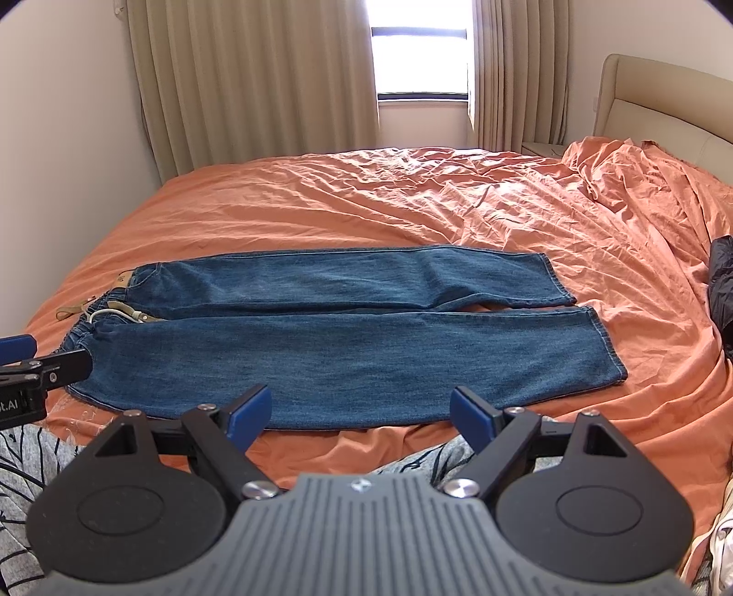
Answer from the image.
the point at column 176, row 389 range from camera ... 42.7cm.
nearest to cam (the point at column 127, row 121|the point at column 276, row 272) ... The point at column 276, row 272.
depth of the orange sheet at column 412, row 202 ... 85.6cm.
